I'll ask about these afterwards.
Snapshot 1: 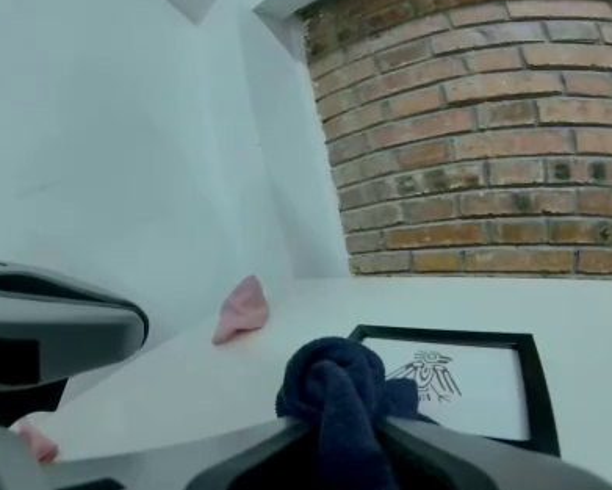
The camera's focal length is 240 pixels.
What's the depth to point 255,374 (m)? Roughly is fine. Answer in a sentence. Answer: Seen from the camera, point 255,374 lies at a depth of 0.20 m.
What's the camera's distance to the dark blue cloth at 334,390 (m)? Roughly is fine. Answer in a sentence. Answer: Along the camera's viewing axis, the dark blue cloth at 334,390 is 0.08 m out.
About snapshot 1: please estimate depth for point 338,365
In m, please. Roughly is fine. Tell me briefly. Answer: The distance between the lens and point 338,365 is 0.10 m.
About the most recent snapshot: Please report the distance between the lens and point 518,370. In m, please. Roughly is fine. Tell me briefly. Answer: Point 518,370 sits 0.10 m from the camera.
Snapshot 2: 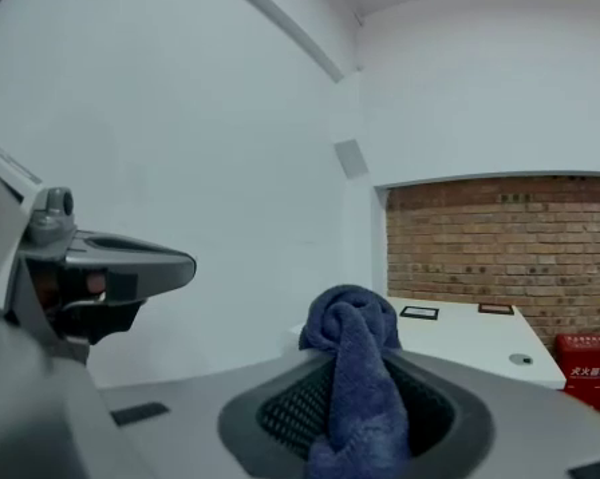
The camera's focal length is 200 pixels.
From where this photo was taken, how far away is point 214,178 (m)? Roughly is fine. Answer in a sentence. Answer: The estimated depth of point 214,178 from the camera is 0.63 m.
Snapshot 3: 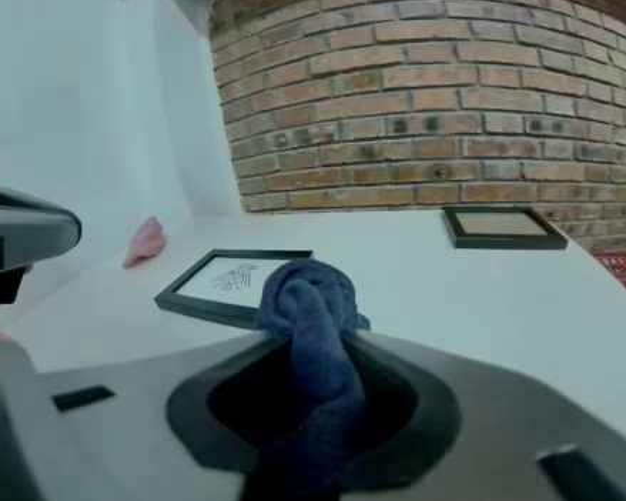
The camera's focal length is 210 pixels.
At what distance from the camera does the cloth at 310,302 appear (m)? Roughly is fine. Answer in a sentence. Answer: The distance between the lens and the cloth at 310,302 is 0.10 m.
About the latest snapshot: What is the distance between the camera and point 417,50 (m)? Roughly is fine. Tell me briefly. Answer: The depth at point 417,50 is 0.35 m.
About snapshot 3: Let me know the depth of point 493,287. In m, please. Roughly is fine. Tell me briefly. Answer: The distance from the camera to point 493,287 is 0.16 m.
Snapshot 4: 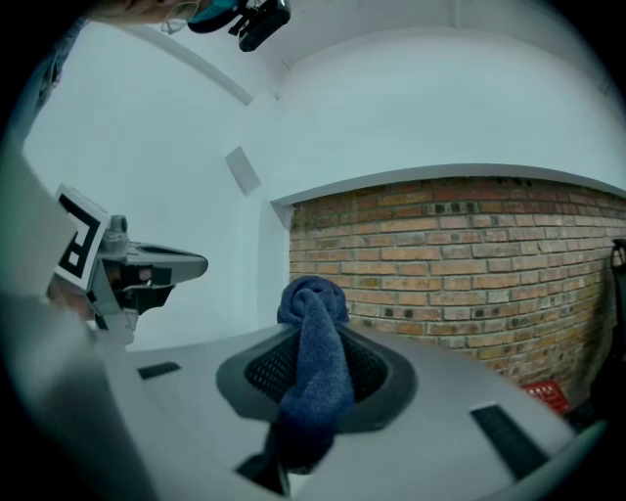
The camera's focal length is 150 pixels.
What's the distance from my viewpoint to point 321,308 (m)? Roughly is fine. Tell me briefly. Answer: Point 321,308 sits 0.09 m from the camera.
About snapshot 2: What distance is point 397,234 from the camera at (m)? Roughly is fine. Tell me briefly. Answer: Point 397,234 is at a depth of 1.18 m.
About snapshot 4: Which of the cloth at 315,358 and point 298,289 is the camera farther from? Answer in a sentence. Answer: Of the cloth at 315,358 and point 298,289, the one sitting further away is point 298,289.
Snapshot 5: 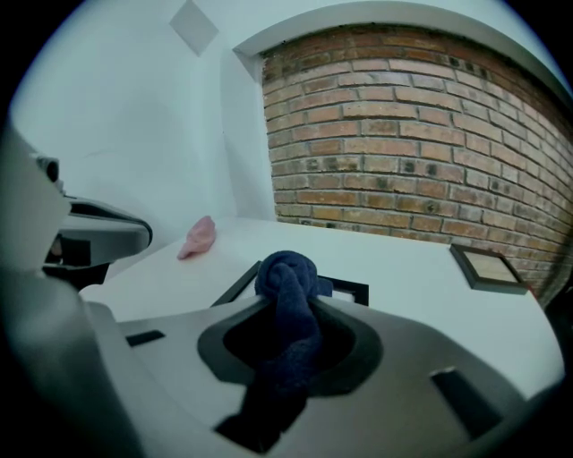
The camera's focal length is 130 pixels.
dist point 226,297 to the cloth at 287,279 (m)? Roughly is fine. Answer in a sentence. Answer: The 3D distance between point 226,297 and the cloth at 287,279 comes to 0.09 m.
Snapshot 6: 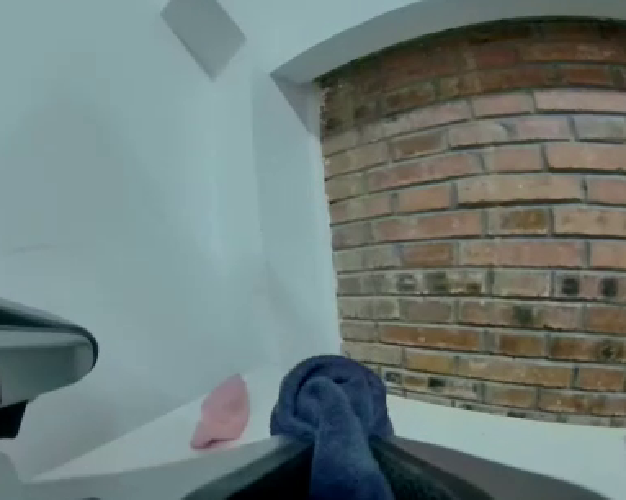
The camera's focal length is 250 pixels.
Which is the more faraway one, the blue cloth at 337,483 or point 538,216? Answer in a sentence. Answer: Comparing the blue cloth at 337,483 with point 538,216, the object at greater depth is point 538,216.
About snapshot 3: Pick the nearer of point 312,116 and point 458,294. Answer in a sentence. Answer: In the comparison between point 312,116 and point 458,294, the closer to the camera is point 458,294.
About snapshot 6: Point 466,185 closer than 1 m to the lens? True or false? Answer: true
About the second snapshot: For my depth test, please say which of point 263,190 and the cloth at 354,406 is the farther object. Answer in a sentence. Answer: Of point 263,190 and the cloth at 354,406, the one sitting further away is point 263,190.
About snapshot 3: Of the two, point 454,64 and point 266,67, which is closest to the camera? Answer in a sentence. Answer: Point 454,64 and point 266,67 differ in depth, and the closer of them is point 454,64.
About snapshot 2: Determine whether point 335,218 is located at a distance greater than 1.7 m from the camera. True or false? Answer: false
